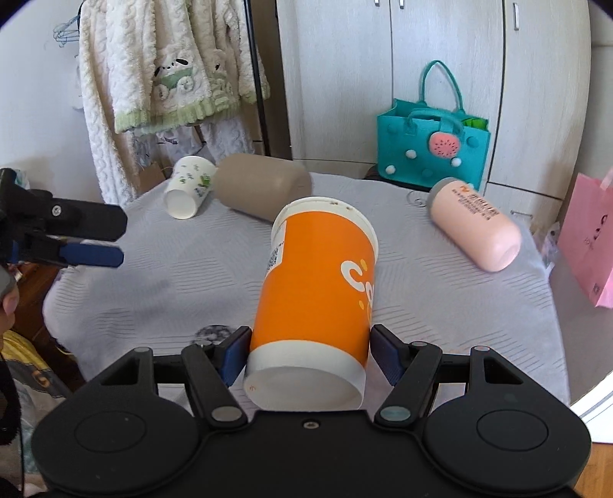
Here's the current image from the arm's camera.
Prompt: Tell me the distance from the viewpoint to point column 527, row 254. [cm] Reply in plain English.
Response: From the lens, point column 527, row 254 is about 27 cm away.

Prompt: Compare the depth of point column 210, row 239 and point column 224, row 154. Which is farther? Reply in plain English.
Response: Comparing how far point column 210, row 239 and point column 224, row 154 are from the camera, the farther is point column 224, row 154.

Prompt: What is the direct line distance between point column 327, row 156 and point column 277, row 168 in cm? Reply in plain English.
Response: A string stretched from point column 327, row 156 to point column 277, row 168 would measure 70 cm.

Prompt: Which is farther from the spot the photo was taken from, point column 327, row 156 or point column 120, row 371? Reply in plain English.
Response: Depth comparison of point column 327, row 156 and point column 120, row 371: the farther is point column 327, row 156.

Prompt: For this image, determine the depth of point column 271, row 361. [cm] Reply in plain English.
Response: Point column 271, row 361 is at a depth of 11 cm.

Prompt: Quick check: how far is point column 271, row 361 from point column 224, row 154 in cm? Reply in plain English.
Response: As the crow flies, point column 271, row 361 to point column 224, row 154 is 105 cm.

Prompt: Please report the distance between the lens and point column 277, row 168. [cm] Reply in plain English.
Response: From where the picture was taken, point column 277, row 168 is about 30 cm away.

